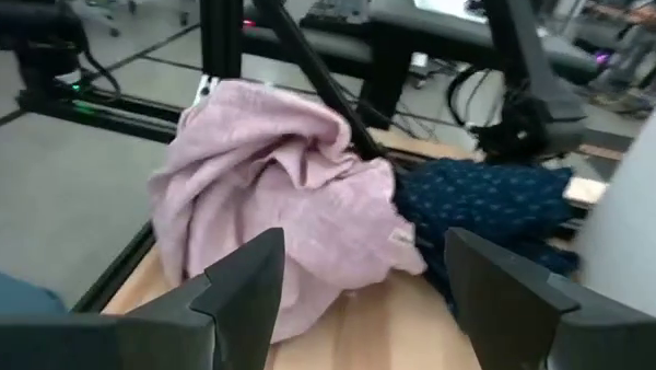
camera range to the pink garment at (271, 204) (m):
0.245
the spot at pixel (430, 185) depth estimate (m):
0.333
deeper object, the spot at pixel (536, 44) vs the navy garment at (484, 204):
spot at pixel (536, 44)
the spot at pixel (102, 145) behind the spot at pixel (284, 42) (depth) (m):
1.513
